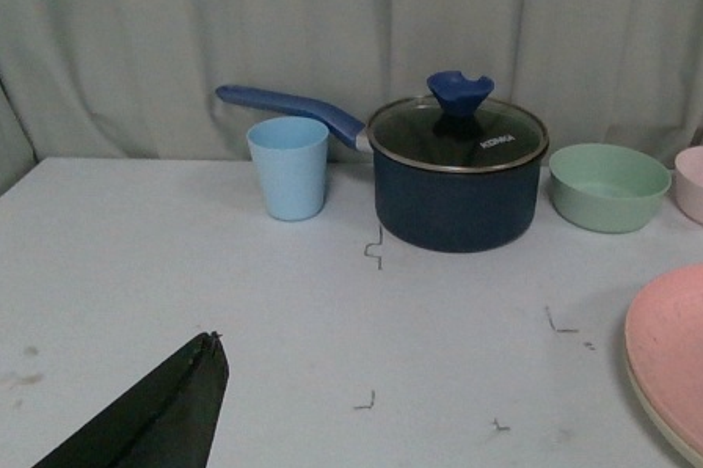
> how far from the pink plate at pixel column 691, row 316 are the gripper tips right now
Answer in a sentence.
The straight-line distance between the gripper tips and the pink plate is 43.2cm.
